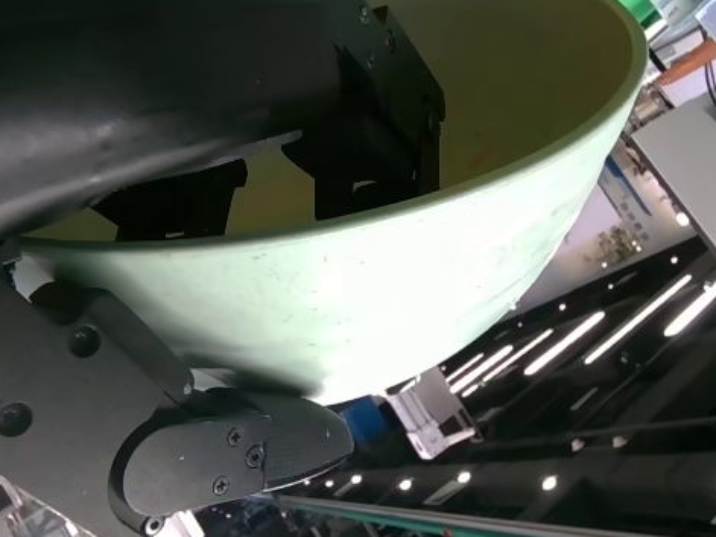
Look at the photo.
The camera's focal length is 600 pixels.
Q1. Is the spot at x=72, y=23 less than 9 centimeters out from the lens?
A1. Yes

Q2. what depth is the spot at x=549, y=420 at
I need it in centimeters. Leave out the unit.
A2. 563.6

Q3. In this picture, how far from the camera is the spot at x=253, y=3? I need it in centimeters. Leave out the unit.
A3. 8.8

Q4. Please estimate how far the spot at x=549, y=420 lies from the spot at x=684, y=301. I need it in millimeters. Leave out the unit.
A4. 1621

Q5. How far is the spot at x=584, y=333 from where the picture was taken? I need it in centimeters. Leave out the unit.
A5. 575.8

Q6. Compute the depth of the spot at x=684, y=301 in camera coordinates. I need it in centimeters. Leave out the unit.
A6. 532.1

